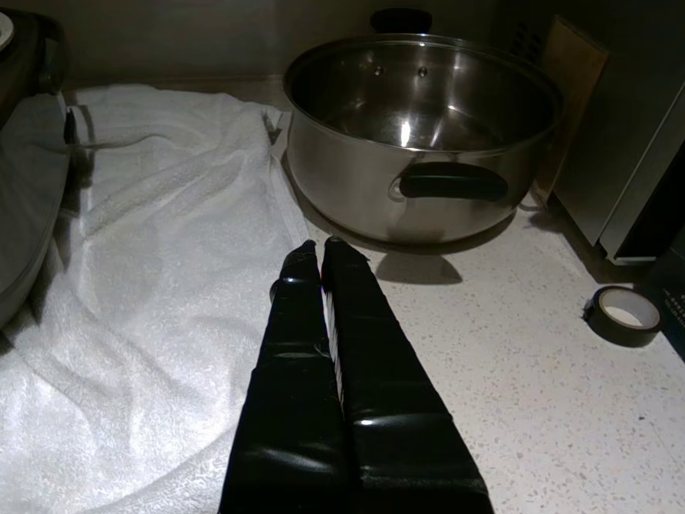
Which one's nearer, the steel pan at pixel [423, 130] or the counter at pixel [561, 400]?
The counter
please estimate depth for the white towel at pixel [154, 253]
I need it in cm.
43.9 cm
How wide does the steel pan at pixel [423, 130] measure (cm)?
21.9 cm
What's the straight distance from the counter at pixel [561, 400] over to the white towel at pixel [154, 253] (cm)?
34.4 cm
